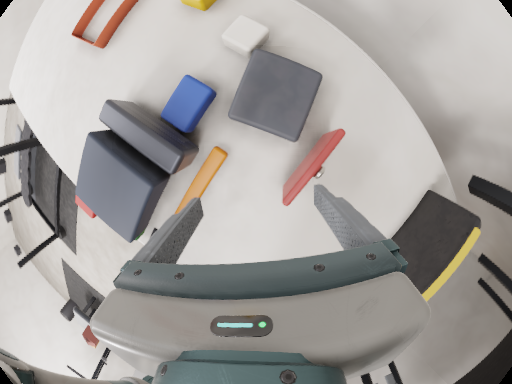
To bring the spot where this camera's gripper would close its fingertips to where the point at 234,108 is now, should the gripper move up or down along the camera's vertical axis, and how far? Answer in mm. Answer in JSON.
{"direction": "up", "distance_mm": 158}

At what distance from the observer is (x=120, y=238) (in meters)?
1.549

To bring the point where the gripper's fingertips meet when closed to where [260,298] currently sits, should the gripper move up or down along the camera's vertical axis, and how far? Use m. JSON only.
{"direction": "down", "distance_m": 0.028}

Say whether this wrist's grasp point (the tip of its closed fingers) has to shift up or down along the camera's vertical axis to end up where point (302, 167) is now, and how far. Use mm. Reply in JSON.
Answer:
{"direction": "up", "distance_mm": 53}

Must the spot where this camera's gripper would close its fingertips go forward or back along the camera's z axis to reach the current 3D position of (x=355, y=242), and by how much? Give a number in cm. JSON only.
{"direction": "back", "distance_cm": 10.5}

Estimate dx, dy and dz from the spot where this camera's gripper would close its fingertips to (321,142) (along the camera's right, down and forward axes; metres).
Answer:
(0.116, -0.099, 0.105)

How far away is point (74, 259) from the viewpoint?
175.6cm

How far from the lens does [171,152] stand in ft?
0.932

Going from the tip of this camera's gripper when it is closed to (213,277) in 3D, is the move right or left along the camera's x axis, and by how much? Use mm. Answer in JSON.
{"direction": "left", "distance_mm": 18}

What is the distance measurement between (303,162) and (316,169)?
0.302 ft

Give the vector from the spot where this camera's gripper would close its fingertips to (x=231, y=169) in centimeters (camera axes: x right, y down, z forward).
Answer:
(-5.3, -5.7, 18.2)

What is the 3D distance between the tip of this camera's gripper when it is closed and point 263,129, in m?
0.168

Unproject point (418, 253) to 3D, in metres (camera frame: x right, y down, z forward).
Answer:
(0.420, 0.159, 0.334)

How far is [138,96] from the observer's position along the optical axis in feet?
1.089

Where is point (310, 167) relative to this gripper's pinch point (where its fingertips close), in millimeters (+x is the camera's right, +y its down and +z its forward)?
(79, -46, 58)

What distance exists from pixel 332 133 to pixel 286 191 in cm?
12.2

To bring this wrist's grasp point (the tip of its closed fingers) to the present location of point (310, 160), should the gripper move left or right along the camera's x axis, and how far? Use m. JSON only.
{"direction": "right", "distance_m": 0.088}

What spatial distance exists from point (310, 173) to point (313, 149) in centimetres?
10.2

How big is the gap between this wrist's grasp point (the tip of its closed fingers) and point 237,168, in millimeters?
195

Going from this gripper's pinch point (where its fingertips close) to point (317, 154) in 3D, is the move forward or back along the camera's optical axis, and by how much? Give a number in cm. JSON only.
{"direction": "forward", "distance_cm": 6.5}
